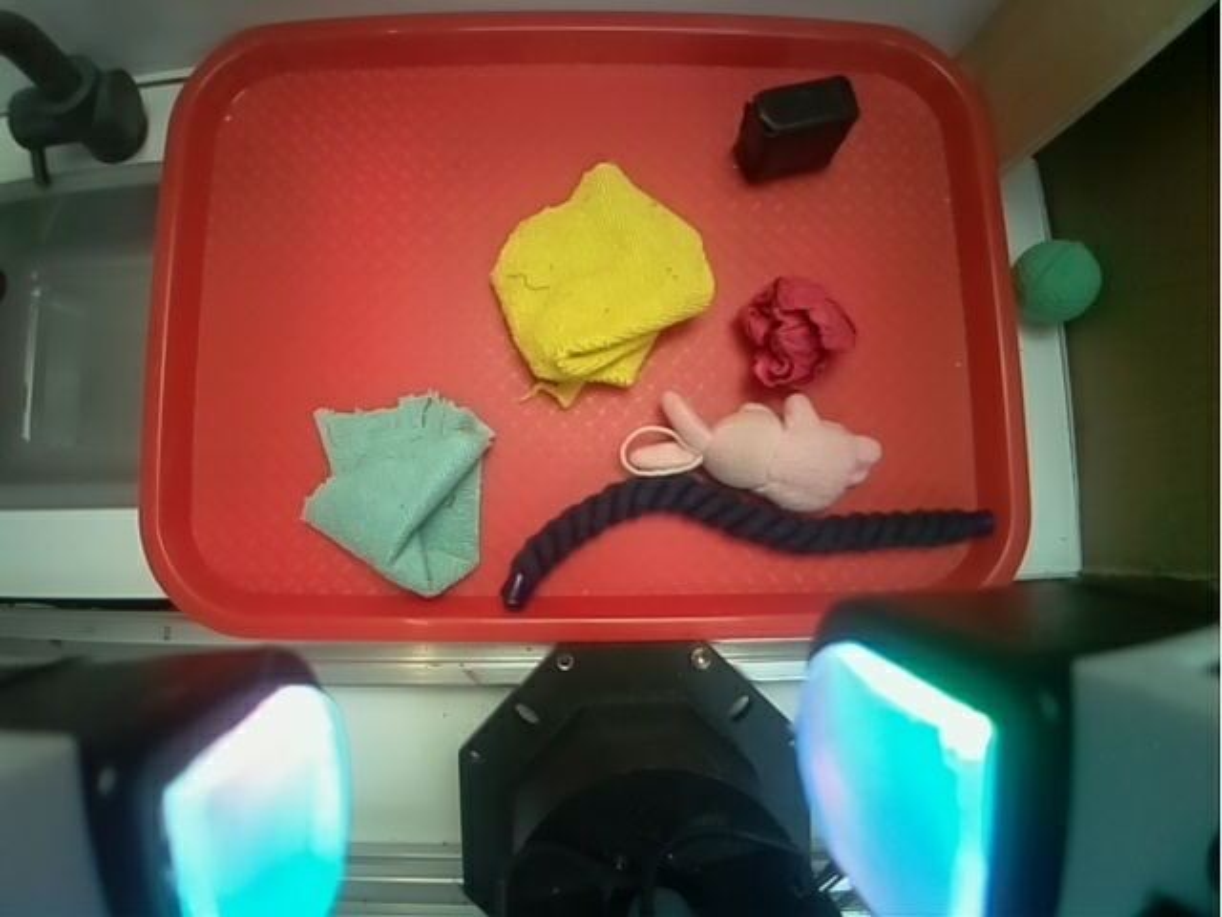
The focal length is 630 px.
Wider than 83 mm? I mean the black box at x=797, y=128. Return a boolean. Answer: false
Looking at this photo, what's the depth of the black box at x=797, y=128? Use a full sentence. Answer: The distance from the camera to the black box at x=797, y=128 is 272 mm.
